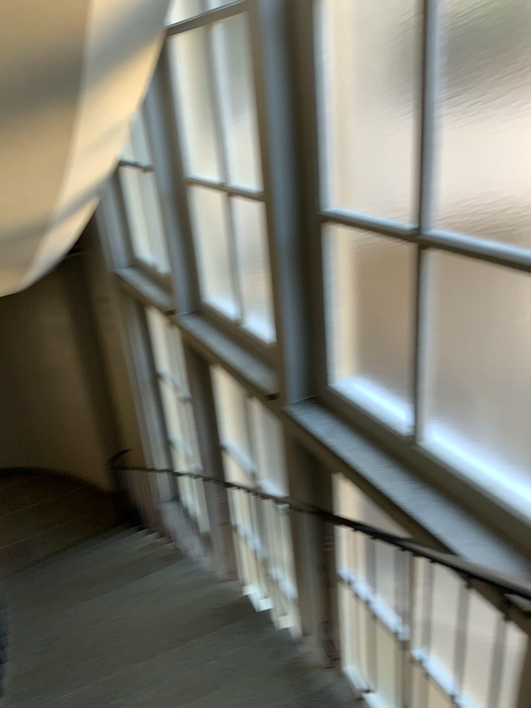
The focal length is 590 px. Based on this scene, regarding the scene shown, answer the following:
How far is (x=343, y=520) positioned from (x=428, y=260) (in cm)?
164

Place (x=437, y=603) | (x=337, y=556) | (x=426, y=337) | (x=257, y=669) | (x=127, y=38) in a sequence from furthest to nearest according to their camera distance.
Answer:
(x=337, y=556), (x=257, y=669), (x=437, y=603), (x=127, y=38), (x=426, y=337)

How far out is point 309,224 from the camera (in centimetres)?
262

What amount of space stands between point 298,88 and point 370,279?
2.91 ft

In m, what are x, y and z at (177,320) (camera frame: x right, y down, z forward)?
(-0.62, -0.18, 4.15)

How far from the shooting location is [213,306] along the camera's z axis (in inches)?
163

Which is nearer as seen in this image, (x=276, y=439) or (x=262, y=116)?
(x=262, y=116)

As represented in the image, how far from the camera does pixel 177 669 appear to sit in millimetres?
3123

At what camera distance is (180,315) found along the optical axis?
4141 mm

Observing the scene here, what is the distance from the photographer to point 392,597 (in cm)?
292

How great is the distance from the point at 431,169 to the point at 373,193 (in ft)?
1.22

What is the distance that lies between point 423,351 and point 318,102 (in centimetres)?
114

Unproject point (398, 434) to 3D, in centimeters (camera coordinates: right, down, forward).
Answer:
(56, 37, 246)

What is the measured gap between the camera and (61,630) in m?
4.18

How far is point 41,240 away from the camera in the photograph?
166 inches

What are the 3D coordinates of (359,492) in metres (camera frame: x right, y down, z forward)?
(0.43, 0.65, 2.62)

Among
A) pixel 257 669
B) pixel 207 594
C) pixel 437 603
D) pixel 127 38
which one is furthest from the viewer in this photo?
pixel 207 594

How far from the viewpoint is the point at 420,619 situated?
106 inches

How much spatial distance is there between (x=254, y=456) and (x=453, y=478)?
1.94 meters

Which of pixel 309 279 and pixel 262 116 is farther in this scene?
pixel 309 279

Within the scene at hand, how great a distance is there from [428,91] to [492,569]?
1552 millimetres

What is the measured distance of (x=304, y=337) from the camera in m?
2.88

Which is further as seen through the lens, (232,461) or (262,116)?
(232,461)
